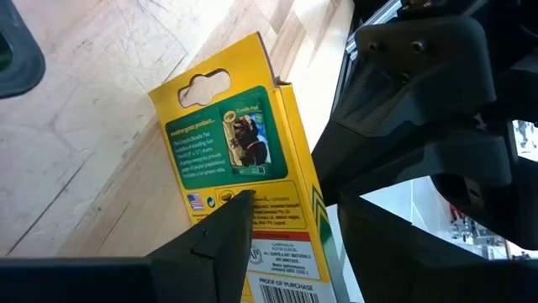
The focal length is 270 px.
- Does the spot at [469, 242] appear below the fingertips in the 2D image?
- yes
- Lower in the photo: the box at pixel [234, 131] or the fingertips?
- the fingertips
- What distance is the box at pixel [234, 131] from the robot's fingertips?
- 3.7 cm
